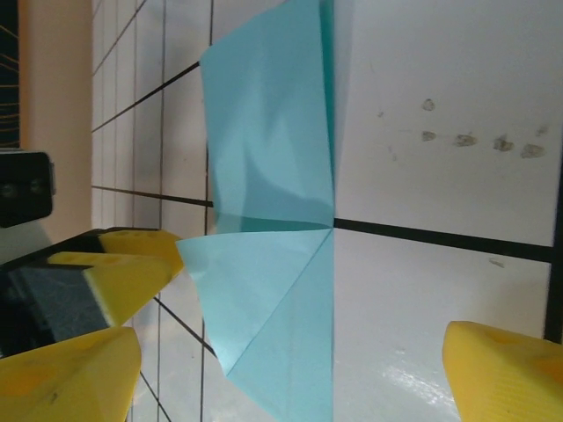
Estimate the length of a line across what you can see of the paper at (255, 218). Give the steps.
True size ≈ 20.9 cm
Edges: (254, 399), (257, 16)
Apparent size = √((257 − 254)² + (399 − 16)²) = 383 px
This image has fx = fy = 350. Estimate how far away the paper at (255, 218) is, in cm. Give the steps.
Distance from the camera = focal length × true size ÷ apparent size = 350 × 20.9 ÷ 383 = 19.1 cm
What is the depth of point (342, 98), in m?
0.138
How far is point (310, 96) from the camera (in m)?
0.152
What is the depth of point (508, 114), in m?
0.091
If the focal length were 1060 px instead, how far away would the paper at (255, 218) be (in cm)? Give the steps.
Distance from the camera = focal length × true size ÷ apparent size = 1060 × 20.9 ÷ 383 = 57.8 cm
